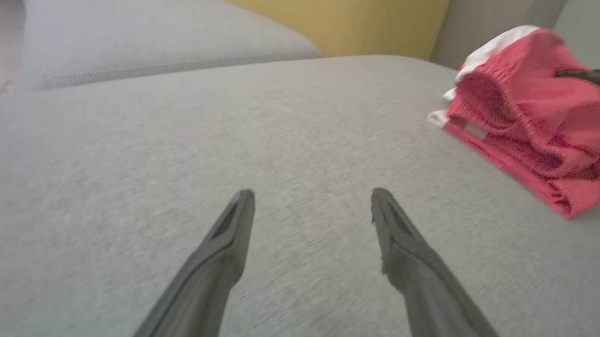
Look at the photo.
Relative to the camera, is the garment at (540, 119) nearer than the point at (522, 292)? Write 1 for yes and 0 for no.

0

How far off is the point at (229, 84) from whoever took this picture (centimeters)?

Somewhere near 30.7 centimeters.

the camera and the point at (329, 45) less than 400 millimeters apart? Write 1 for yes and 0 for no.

0

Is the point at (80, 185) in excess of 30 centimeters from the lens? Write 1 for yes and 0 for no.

0

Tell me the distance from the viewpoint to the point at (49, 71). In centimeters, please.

About 43.0 centimeters.

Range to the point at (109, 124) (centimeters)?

I'd estimate 21.8 centimeters.

